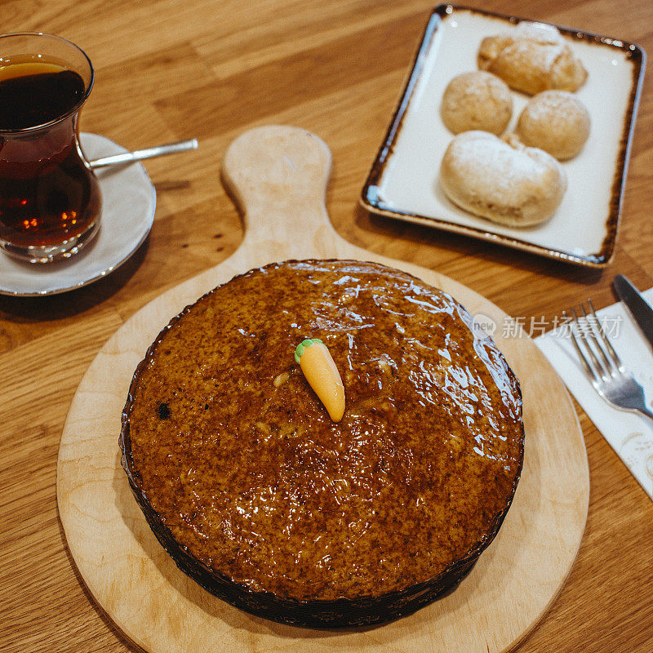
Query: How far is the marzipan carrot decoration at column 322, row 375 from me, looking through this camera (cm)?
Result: 47.9 centimetres.
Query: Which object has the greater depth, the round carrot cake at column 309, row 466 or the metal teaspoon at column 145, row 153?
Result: The metal teaspoon.
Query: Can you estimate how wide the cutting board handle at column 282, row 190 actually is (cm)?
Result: 6.4 centimetres.
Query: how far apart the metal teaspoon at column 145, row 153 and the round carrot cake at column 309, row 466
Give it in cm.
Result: 26.3 centimetres.
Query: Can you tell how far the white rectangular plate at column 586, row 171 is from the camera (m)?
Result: 0.661 metres.
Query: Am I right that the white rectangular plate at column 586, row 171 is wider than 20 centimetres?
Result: No.
